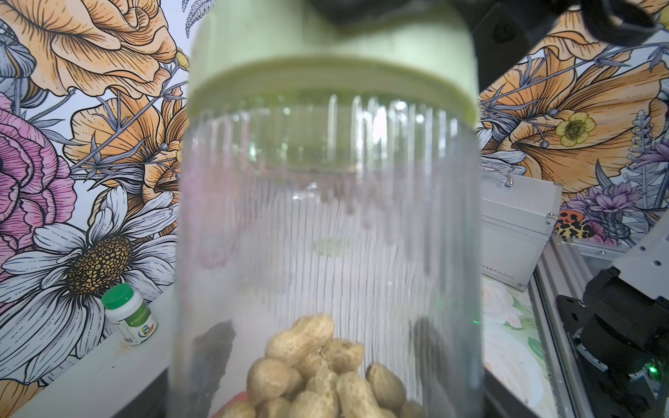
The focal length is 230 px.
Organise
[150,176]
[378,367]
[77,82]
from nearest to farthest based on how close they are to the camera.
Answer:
[378,367] < [77,82] < [150,176]

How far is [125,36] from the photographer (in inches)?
16.13

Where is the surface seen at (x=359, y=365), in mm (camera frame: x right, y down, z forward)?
(9, 43, 65)

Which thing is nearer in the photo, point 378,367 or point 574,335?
point 378,367

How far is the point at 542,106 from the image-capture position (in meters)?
0.503

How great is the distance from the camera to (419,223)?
0.069 metres

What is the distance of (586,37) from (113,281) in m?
0.989

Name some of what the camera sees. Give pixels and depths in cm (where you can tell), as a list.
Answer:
- metal case (514, 224): 43.2 cm
- clear ribbed jar (326, 217)

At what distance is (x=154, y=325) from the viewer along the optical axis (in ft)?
1.456

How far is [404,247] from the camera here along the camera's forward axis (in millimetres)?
72

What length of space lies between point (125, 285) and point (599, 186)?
97.1 cm

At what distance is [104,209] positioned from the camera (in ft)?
1.377

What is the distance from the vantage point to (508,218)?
435 millimetres

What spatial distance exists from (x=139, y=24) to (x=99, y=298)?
475 millimetres

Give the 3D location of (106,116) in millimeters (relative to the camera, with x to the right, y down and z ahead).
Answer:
(-380, -138, 403)

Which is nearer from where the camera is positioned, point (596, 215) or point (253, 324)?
point (253, 324)

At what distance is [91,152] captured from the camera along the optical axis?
1.290 ft

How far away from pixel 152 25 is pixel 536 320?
0.872 m
